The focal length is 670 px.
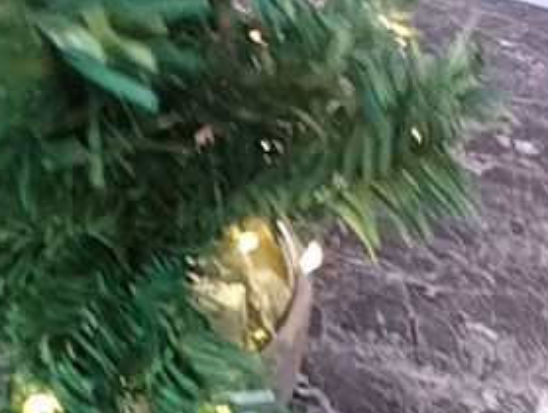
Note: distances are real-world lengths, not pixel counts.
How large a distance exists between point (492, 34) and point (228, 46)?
0.366 meters

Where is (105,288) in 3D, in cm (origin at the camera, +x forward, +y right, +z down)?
(16.2, -4.2, 2.0)

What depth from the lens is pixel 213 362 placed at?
0.524ft

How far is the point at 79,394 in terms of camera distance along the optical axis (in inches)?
5.82

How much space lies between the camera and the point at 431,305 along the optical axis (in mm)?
306

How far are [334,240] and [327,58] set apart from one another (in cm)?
19.9

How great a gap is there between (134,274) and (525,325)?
200 millimetres

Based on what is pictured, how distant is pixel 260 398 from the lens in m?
0.154

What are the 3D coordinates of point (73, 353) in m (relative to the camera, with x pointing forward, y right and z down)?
(0.152, -0.047, 0.035)

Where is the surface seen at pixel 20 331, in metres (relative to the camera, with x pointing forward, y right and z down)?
(0.153, -0.061, 0.030)

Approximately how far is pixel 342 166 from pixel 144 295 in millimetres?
59

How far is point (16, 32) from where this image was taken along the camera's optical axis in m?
0.105

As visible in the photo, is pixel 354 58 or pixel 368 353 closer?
pixel 354 58

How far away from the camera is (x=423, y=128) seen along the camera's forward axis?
0.493ft

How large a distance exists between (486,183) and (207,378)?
24.6 centimetres

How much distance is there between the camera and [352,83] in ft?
0.489

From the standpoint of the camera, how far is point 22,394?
0.143 metres

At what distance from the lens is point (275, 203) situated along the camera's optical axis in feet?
0.531

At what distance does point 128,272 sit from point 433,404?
0.162 m
